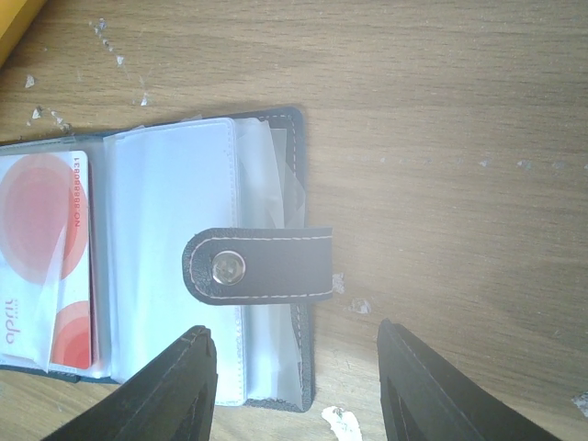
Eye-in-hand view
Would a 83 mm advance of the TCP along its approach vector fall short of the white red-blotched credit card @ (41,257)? no
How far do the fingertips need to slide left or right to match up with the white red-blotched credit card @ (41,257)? Best guess: 103 mm to the left.
